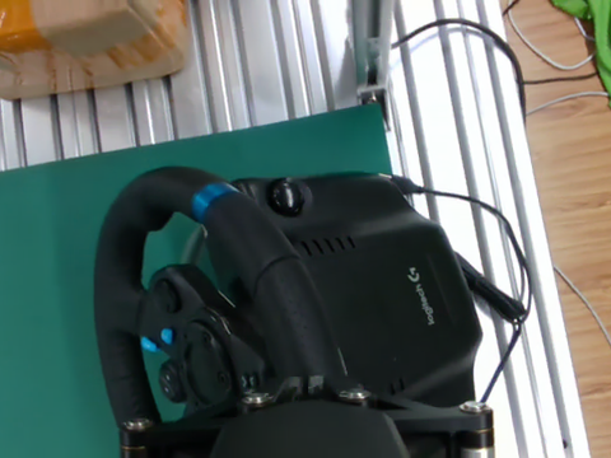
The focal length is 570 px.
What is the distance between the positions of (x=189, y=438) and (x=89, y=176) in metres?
0.479

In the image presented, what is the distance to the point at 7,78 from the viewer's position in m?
0.536

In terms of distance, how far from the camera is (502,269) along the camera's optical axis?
1.739ft

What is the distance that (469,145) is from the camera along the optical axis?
545 mm

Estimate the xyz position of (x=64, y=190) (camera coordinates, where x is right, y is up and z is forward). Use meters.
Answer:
(-0.239, 0.038, 0.575)

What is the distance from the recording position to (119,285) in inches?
16.75

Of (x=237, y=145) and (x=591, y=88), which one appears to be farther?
(x=591, y=88)

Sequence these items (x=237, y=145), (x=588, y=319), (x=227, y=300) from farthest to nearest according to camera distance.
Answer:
(x=588, y=319) > (x=237, y=145) > (x=227, y=300)

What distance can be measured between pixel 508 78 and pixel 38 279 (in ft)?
1.627

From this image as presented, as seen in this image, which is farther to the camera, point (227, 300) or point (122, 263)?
point (122, 263)

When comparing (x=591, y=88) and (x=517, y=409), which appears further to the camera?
(x=591, y=88)

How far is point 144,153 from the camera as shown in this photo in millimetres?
569

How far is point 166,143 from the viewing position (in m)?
0.567

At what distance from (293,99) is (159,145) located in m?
0.139

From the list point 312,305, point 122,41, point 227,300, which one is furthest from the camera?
point 122,41

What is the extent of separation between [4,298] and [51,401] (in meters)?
0.112

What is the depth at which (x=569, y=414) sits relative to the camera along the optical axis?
19.99 inches

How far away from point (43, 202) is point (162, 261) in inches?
5.25

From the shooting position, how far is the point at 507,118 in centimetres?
54.5

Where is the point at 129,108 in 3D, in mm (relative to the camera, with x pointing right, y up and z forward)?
(-178, 121, 585)

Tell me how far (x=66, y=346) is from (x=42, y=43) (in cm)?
28.1

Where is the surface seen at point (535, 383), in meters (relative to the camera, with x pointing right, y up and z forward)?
(0.208, -0.140, 0.518)

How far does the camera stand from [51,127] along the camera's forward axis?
1.934 feet
